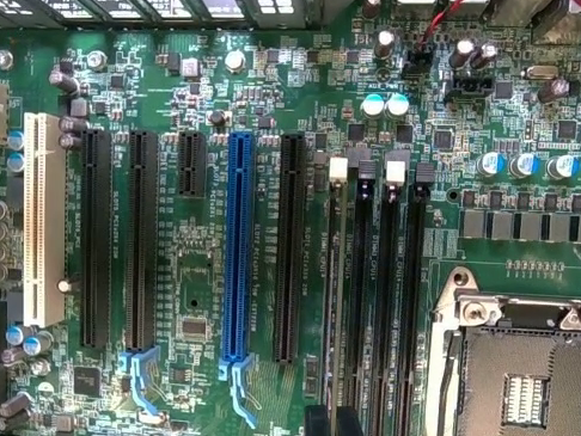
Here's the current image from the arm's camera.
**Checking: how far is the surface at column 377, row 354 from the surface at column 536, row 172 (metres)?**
0.094 metres

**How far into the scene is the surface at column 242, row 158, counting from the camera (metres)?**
0.187 metres

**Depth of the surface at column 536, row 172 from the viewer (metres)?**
0.181 metres

